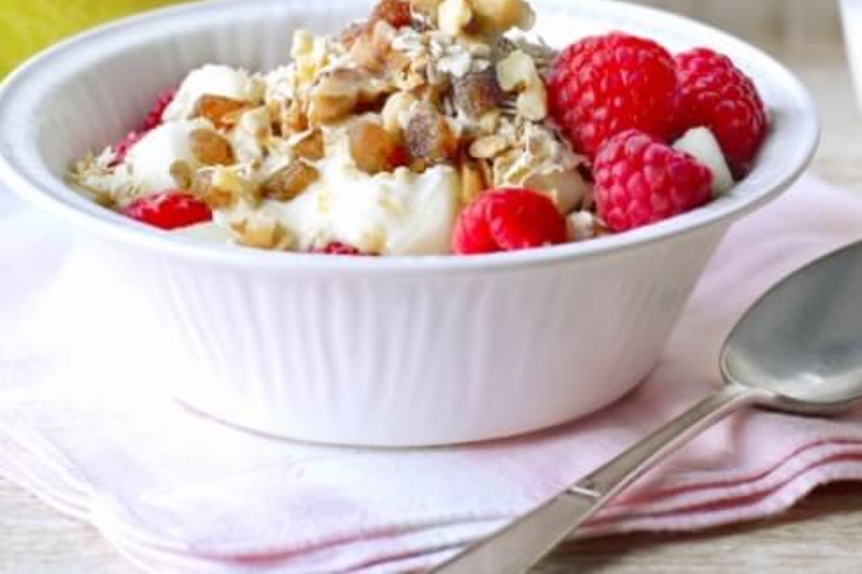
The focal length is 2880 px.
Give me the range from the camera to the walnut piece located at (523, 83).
The depth of the walnut piece located at (523, 83) is 21.4 inches.
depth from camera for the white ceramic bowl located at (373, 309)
The distance from the camera to the white ceramic bowl located at (373, 309) comes out to 19.9 inches.
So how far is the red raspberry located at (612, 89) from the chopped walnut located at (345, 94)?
Between the red raspberry located at (612, 89) and the chopped walnut located at (345, 94), the distance is 2.0 inches.
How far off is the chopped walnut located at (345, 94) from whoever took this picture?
The camera depth at the chopped walnut located at (345, 94) is 21.3 inches.
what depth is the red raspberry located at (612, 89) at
From the viewpoint of this photo, the red raspberry located at (612, 89) is 21.2 inches away.
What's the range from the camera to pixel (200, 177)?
The camera depth at pixel (200, 177) is 21.2 inches.
